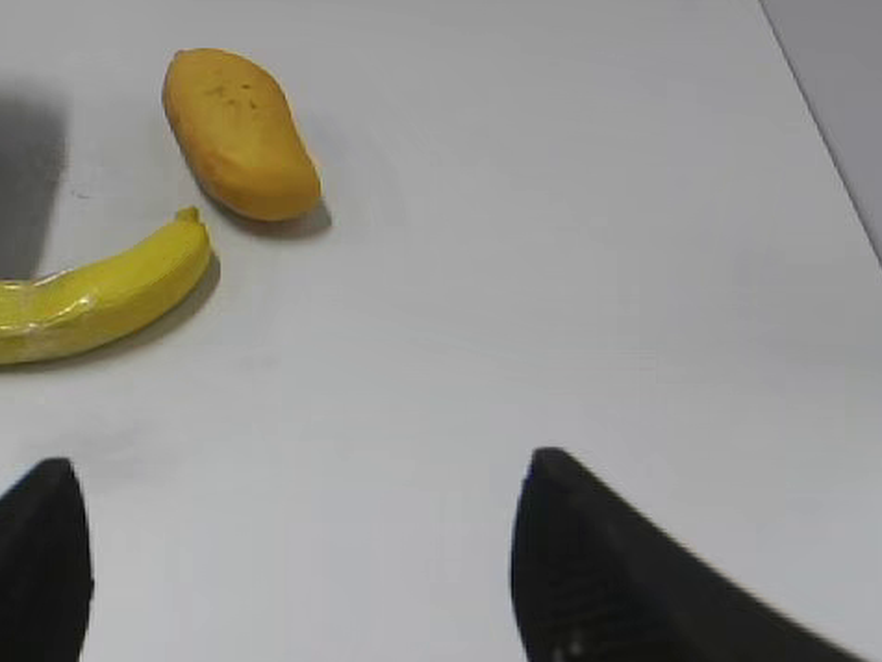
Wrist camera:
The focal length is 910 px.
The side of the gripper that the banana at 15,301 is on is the left.
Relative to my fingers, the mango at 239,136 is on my left.
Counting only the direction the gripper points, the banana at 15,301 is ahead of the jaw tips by 265 mm.
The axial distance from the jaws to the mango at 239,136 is 343 mm.
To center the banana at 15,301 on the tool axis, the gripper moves 119 mm to the left and 72 mm down.
